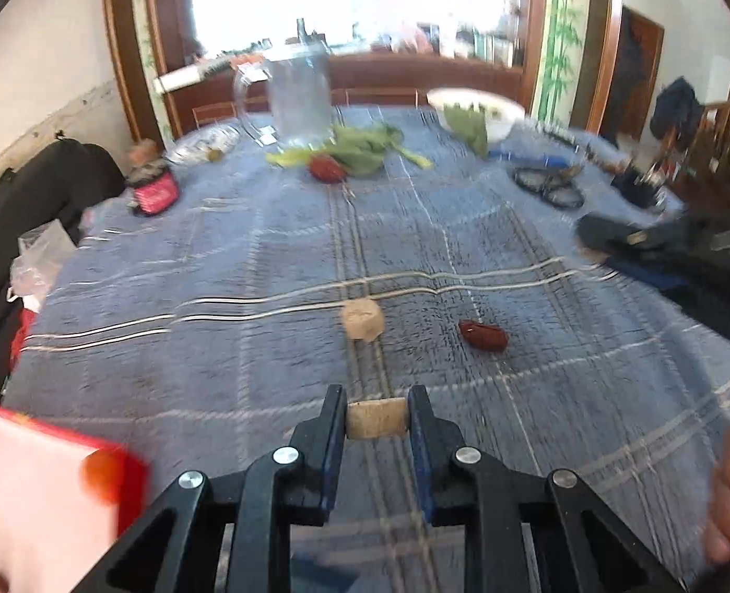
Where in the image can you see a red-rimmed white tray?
(35,511)

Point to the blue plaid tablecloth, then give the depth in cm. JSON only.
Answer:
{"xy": [223, 271], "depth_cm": 24.3}

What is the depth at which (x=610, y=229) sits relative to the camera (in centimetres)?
11.6

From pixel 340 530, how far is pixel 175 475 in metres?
0.095

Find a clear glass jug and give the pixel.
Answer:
(299, 98)

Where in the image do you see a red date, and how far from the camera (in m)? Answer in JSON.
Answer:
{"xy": [483, 334], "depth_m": 0.185}

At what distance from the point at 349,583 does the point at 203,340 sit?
0.566ft

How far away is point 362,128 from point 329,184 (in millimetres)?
170

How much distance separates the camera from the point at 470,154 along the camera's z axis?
0.378 metres

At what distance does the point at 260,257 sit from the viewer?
25.0 cm

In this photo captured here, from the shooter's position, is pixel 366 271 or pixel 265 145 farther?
pixel 265 145

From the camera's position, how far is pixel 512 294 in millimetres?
217

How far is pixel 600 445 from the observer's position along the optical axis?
137mm

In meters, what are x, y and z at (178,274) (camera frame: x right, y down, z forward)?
(-0.162, -0.021, 0.246)

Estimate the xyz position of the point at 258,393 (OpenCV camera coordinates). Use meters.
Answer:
(-0.062, 0.056, 0.174)

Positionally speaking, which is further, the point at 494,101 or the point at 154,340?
the point at 494,101

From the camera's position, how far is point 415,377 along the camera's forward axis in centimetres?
17.8

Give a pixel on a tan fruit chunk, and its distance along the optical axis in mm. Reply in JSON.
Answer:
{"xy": [377, 418], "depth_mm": 106}

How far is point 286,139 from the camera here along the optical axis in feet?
1.211

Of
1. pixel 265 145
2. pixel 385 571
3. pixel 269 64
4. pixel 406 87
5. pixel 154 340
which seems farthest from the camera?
pixel 406 87

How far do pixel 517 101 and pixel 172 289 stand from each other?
3.126 ft

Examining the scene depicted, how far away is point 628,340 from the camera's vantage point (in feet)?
0.597

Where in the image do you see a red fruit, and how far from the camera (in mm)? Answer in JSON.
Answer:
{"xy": [326, 168], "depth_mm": 322}
